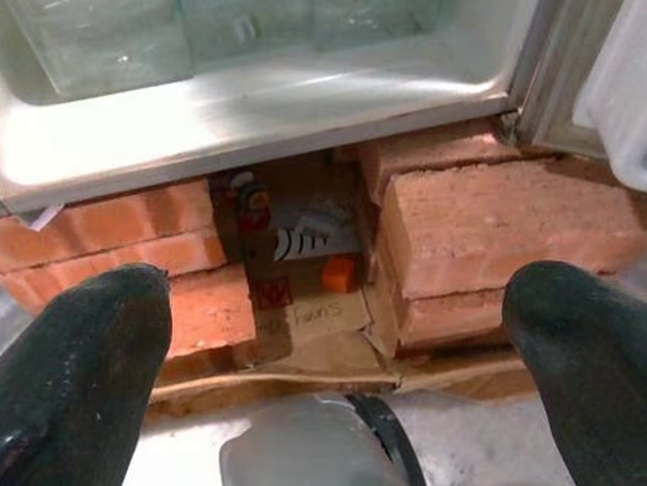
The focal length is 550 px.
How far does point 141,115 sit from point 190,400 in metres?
0.254

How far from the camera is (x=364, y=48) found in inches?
16.92

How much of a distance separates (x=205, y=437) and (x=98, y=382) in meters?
0.460

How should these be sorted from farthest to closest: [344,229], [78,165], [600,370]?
[344,229]
[78,165]
[600,370]

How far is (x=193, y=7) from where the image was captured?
1.316 ft

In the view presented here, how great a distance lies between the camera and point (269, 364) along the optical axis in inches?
20.15

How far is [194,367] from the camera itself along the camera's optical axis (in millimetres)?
478

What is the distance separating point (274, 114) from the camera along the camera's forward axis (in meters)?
0.398

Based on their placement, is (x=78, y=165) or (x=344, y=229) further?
(x=344, y=229)

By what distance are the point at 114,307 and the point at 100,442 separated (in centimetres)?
1.8

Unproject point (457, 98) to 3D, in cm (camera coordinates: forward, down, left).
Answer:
(41.6, -10.8, -10.1)

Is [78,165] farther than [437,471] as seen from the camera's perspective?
No

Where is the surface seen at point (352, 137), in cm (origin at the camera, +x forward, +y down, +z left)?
(42.1, -8.0, -2.2)

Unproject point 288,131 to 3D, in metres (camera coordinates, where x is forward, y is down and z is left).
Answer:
(0.403, -0.081, 0.026)

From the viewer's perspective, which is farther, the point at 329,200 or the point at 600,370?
the point at 329,200

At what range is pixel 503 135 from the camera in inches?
17.18

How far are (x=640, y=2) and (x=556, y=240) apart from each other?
154 mm

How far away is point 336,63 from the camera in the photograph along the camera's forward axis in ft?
1.383

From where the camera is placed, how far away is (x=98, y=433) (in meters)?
0.070

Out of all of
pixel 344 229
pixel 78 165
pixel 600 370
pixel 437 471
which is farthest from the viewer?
pixel 344 229

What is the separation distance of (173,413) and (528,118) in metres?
0.395

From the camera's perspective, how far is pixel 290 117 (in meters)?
0.399

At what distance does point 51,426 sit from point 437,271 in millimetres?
353
